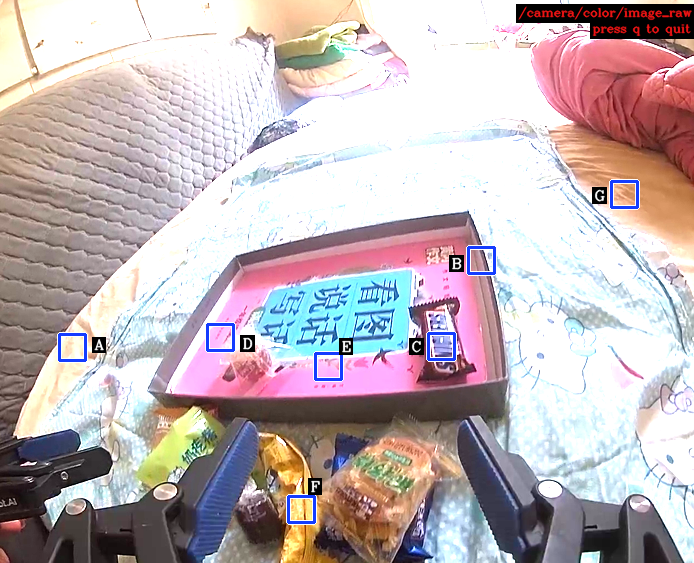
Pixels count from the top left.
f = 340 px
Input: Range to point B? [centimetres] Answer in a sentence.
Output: It's roughly 28.5 cm from the lens.
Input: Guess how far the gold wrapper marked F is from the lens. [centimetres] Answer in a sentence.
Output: That's 15.4 cm.
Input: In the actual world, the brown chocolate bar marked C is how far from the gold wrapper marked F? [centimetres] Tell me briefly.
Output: Straight line: 13.8 cm.
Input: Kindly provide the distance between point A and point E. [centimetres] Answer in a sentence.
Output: I'd say 51.8 cm.
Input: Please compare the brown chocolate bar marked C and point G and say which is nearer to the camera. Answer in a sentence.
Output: That would be the brown chocolate bar marked C.
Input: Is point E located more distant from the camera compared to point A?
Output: no
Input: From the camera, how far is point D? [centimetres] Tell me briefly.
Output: Roughly 34.5 cm.
